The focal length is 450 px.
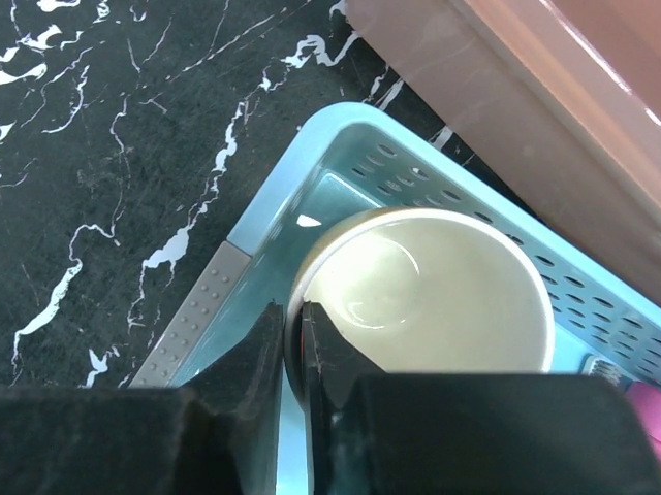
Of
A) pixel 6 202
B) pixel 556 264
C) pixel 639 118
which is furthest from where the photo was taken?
pixel 6 202

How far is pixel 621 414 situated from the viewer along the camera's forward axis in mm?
34

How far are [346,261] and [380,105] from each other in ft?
0.305

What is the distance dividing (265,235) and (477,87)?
99mm

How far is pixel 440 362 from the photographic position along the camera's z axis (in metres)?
0.178

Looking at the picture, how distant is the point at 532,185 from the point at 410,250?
70 millimetres

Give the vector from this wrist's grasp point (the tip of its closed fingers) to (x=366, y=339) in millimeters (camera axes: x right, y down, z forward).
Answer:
(34, 22, 52)

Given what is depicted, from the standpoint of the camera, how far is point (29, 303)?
0.712 ft

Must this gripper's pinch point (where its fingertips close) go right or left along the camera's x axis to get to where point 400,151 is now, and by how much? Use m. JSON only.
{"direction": "right", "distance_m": 0.043}

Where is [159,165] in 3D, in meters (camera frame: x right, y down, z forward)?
(-0.087, -0.042, 0.223)

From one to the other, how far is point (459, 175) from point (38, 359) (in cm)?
22.0

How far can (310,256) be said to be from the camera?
14.7 centimetres

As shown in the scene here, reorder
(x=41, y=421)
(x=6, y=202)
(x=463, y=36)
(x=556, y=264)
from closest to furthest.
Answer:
(x=41, y=421)
(x=463, y=36)
(x=556, y=264)
(x=6, y=202)

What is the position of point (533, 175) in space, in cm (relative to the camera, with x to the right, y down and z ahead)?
(8.8, -3.1, 20.1)

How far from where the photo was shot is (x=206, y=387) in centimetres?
7.7

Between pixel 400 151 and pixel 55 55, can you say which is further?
pixel 55 55

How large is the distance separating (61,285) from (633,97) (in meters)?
0.245

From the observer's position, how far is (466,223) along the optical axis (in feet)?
0.452

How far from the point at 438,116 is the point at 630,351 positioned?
5.80 inches

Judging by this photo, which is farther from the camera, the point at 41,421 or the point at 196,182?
the point at 196,182

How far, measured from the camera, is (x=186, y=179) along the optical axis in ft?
0.738

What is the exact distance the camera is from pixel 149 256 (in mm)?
224

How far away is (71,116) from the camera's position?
8.50 inches

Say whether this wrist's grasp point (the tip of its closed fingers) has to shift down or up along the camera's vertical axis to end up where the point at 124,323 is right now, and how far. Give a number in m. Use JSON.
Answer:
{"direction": "down", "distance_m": 0.020}

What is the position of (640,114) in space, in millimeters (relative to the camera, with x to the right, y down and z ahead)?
(84, -36, 127)

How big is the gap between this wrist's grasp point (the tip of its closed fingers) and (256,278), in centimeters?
8.2

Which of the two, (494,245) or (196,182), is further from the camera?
(196,182)
